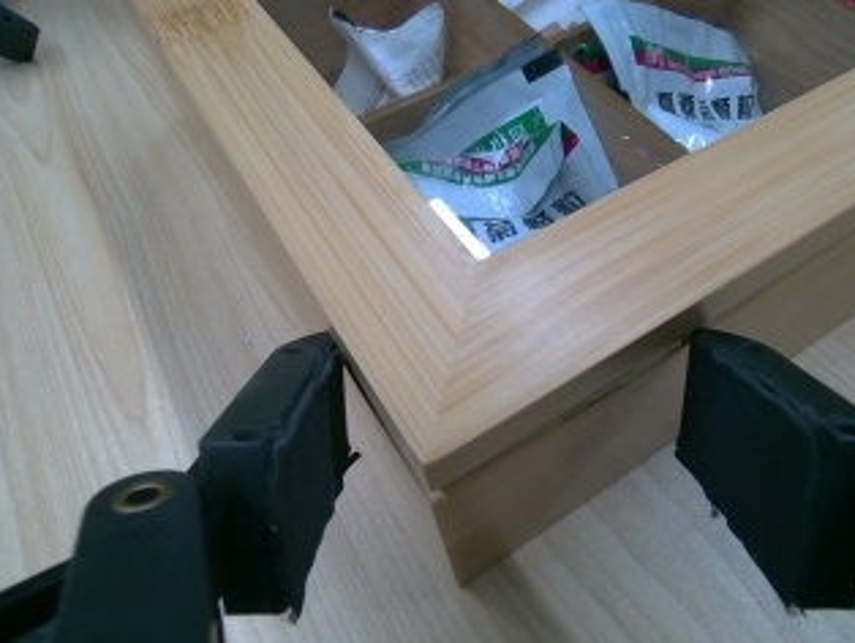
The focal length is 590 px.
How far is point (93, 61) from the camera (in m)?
0.28
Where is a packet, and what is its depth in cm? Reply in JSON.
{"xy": [396, 61], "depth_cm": 16.6}
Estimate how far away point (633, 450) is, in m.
0.14
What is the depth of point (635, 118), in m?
0.13
